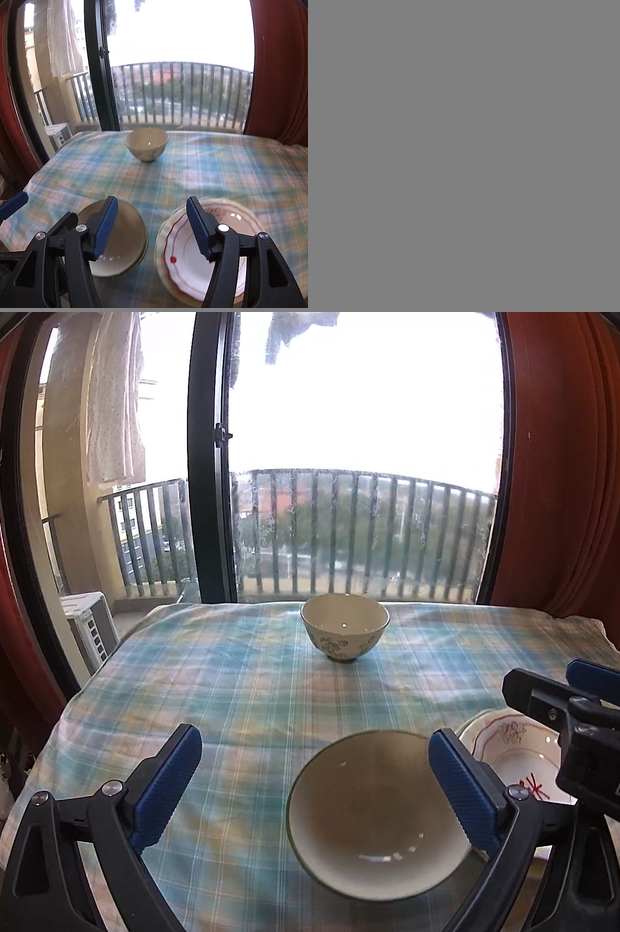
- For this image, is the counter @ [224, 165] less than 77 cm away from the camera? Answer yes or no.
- Yes.
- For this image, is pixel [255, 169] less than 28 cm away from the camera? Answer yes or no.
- No.
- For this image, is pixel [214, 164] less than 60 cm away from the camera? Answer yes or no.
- Yes.
